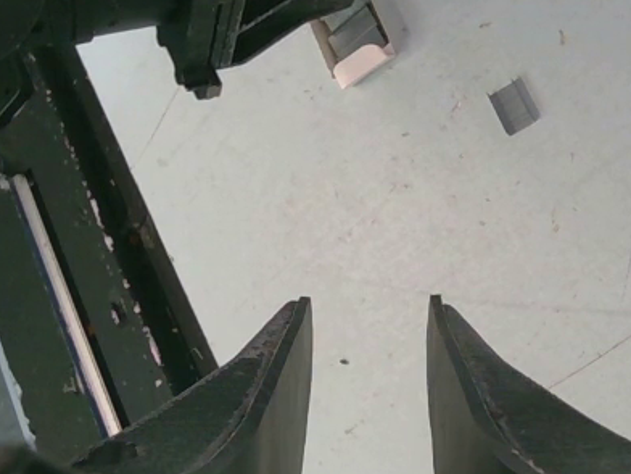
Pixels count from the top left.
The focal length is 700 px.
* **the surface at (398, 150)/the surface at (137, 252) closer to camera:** The surface at (398, 150)
